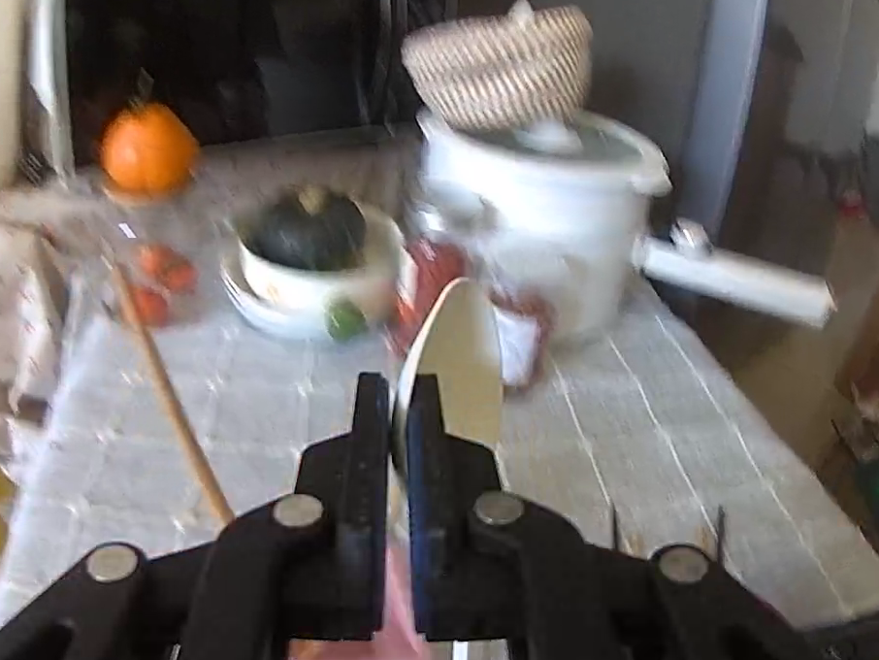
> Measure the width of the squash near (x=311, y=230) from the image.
Somewhere near 100 millimeters.
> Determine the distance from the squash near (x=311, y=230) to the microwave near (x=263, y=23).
It comes to 226 millimeters.
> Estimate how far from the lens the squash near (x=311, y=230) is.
Maybe 510 millimeters.
